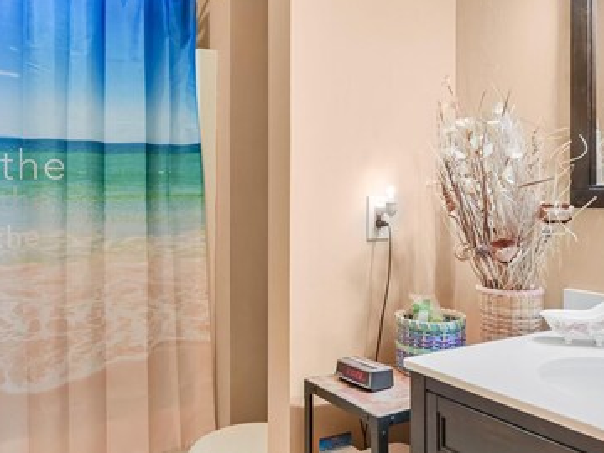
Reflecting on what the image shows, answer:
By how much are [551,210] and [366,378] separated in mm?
602

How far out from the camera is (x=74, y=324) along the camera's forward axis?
2.18 m

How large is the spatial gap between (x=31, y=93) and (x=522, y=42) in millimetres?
1694

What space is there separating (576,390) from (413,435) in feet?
1.13

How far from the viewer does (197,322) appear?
2.40 metres

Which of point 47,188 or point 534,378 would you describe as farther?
point 47,188

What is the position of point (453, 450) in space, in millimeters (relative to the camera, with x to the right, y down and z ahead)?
(291, 429, 1090)

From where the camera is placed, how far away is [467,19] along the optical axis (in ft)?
5.82

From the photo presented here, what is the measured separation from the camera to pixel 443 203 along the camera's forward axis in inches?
65.7

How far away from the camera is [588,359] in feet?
3.95

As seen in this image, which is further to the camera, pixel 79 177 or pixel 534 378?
pixel 79 177

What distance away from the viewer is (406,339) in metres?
1.51

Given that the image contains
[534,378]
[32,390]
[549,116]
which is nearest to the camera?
[534,378]

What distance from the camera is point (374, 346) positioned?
1683mm

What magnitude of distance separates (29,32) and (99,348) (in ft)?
3.96

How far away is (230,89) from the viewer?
244 centimetres

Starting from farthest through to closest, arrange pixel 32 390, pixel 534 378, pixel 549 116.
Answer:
pixel 32 390 > pixel 549 116 > pixel 534 378

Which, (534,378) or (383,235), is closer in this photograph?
(534,378)

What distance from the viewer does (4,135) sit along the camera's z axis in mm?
2089

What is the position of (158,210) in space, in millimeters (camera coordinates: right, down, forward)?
(-580, -63, 2327)

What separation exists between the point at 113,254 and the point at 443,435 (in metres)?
1.54

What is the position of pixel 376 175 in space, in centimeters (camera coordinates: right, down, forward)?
(22, -15, 167)

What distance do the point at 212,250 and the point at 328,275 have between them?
981mm
